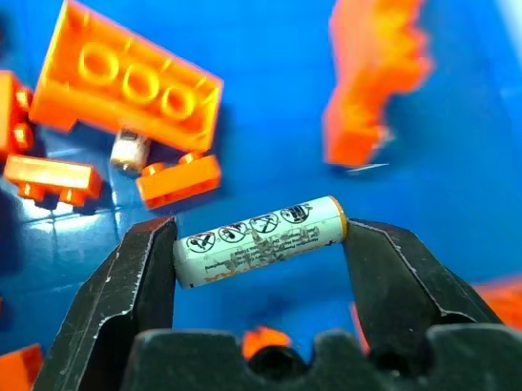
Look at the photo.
Which is more close to camera, the battery seen at (212, 256) or the bright orange plastic building block seen at (108, 79)? Answer: In the comparison between the battery seen at (212, 256) and the bright orange plastic building block seen at (108, 79), the closer to the camera is the battery.
From this photo, how wide is the battery seen at (212, 256)? Answer: The breadth of the battery seen at (212, 256) is about 1.4 cm.
Next: overall length of the battery seen at (212, 256). Answer: Along its longest axis, the battery seen at (212, 256) measures 5.0 cm.
